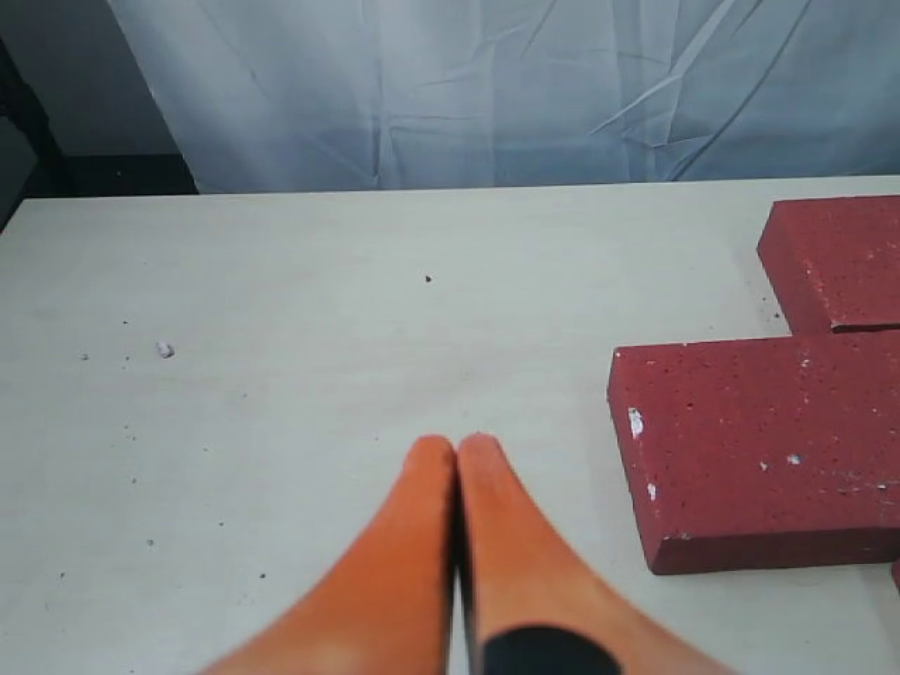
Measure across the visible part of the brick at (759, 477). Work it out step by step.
Physical size ≈ 12.8 cm
Edge pixels: (752, 340), (765, 567)
Size in pixels = √((765 − 752)² + (567 − 340)²) = 227 px
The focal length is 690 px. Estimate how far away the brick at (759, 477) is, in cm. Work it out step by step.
Distance = focal length × physical size / size in pixels = 690 × 12.8 / 227 = 38.9 cm
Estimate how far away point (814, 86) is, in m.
0.603
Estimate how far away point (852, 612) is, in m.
0.361
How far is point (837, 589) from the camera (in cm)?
37.0
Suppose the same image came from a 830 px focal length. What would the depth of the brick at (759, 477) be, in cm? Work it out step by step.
Distance = focal length × physical size / size in pixels = 830 × 12.8 / 227 = 46.8 cm
